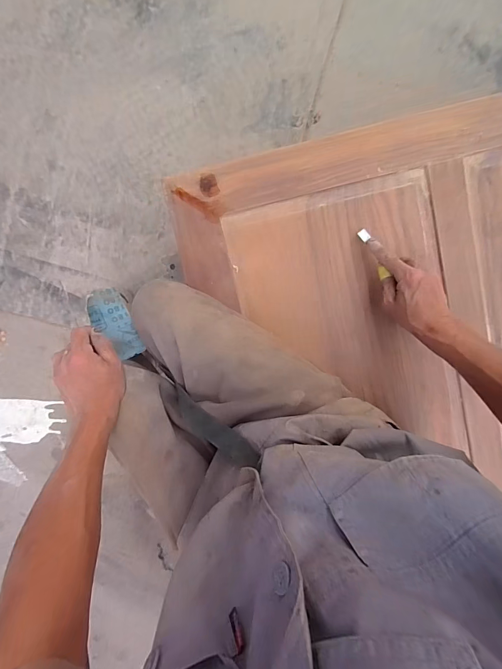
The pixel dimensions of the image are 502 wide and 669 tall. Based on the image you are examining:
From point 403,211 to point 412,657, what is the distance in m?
0.550

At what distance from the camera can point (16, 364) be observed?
3.283 ft

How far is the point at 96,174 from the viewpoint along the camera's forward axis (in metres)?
0.919

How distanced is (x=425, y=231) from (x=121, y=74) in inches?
36.20

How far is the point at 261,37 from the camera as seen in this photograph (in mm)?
896

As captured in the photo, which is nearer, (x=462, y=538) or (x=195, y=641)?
(x=462, y=538)

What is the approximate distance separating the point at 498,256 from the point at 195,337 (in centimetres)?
52.6

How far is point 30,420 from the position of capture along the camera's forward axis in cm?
103.9

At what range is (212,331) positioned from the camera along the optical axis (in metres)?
0.460

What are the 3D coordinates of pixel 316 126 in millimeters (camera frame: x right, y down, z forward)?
(190, -598, 924)

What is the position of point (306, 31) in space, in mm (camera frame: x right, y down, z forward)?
(156, -851, 903)

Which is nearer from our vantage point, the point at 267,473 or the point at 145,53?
the point at 267,473

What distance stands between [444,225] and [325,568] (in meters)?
0.549

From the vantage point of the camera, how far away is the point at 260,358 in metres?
0.451

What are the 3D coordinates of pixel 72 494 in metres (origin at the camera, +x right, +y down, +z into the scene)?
(-0.191, 0.171, 0.345)

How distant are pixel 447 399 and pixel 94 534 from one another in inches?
22.62

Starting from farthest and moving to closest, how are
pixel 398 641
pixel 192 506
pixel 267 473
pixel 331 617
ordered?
pixel 192 506
pixel 267 473
pixel 331 617
pixel 398 641

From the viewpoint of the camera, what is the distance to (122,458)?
0.467m

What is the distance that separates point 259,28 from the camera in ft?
2.927

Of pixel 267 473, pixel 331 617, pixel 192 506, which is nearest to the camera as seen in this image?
pixel 331 617

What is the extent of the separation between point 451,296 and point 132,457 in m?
0.570

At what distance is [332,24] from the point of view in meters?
0.905

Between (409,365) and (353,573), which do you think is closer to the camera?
(353,573)
